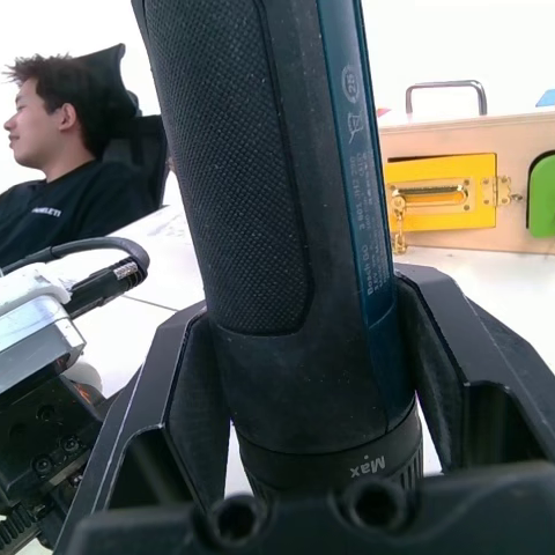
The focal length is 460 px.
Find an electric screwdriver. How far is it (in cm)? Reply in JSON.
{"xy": [263, 80], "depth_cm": 6.1}
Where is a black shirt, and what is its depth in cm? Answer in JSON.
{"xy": [96, 199], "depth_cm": 95.5}
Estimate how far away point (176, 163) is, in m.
0.075
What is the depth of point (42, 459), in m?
0.144
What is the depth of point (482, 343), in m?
0.064
